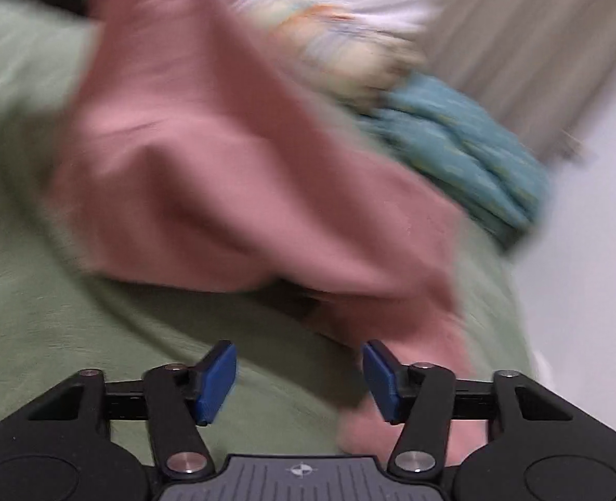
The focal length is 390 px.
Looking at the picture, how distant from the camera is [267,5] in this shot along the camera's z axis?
127.8cm

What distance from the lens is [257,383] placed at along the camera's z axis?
0.232m

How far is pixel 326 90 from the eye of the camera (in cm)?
124.8

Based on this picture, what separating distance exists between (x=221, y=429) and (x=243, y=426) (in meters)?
0.014

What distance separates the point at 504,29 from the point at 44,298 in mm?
1845

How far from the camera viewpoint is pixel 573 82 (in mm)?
1298

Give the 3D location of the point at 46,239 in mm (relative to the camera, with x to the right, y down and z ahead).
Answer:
(-172, -8, 212)

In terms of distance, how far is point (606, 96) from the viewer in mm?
997

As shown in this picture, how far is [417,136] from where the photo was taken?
46.39 inches

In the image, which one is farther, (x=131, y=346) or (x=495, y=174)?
(x=495, y=174)

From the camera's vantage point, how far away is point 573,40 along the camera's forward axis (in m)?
1.228

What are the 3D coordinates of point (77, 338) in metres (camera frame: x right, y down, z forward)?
(-0.129, 0.049, 0.184)

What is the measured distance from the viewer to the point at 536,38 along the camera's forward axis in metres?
1.303

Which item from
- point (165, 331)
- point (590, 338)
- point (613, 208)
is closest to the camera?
point (165, 331)

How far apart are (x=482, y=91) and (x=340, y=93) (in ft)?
2.419

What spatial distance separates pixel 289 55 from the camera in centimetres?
124.1

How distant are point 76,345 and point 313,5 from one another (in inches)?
59.54

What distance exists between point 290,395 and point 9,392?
0.560 feet

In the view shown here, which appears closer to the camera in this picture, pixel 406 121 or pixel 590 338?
pixel 590 338

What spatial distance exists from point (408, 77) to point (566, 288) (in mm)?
1028

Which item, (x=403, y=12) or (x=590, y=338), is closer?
(x=590, y=338)

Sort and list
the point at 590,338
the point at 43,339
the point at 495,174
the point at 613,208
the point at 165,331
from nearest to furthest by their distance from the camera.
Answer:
the point at 43,339 → the point at 165,331 → the point at 590,338 → the point at 613,208 → the point at 495,174

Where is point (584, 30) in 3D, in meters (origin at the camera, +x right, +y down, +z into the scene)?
(1.236, -0.986, 1.181)
